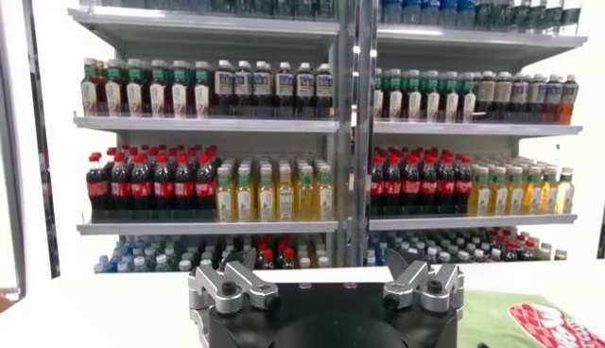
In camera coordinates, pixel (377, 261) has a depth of one hundred twenty-four centimetres.
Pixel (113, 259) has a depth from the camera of one hundred seventeen centimetres.
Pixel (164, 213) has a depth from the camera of one hundred nine centimetres.
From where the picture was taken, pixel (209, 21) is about one hundred five centimetres away.
